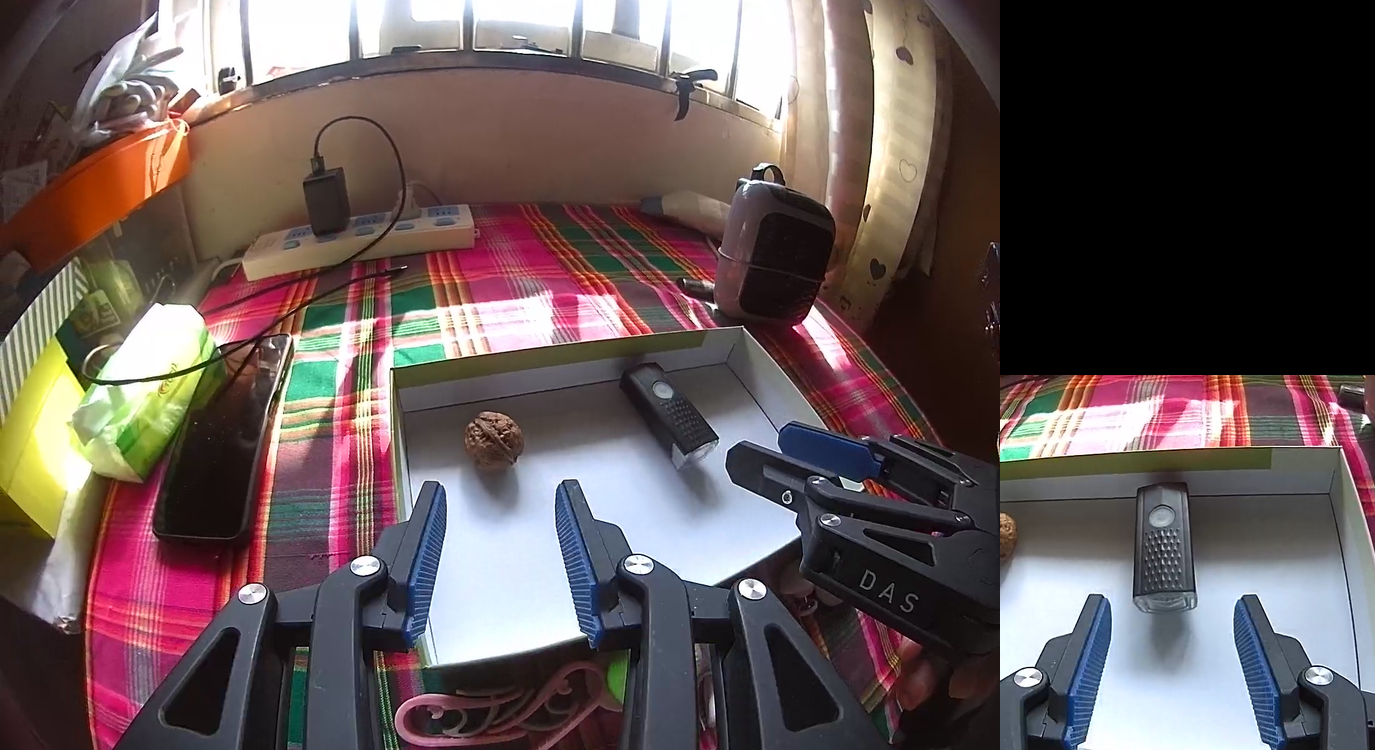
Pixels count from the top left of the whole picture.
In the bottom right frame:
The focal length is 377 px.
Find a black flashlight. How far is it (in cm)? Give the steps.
Pixel: (1163, 546)
Opposite edges: (1135, 550), (1191, 545)
Size in pixels = √((1191 - 1135)² + (550 - 545)²) = 56 px
Actual size ≈ 2.6 cm
Distance from the camera = focal length · actual size / size in pixels = 377 · 2.6 / 56 = 17.5 cm
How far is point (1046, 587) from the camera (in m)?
0.189
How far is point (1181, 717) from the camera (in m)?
0.138
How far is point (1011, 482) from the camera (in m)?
0.225
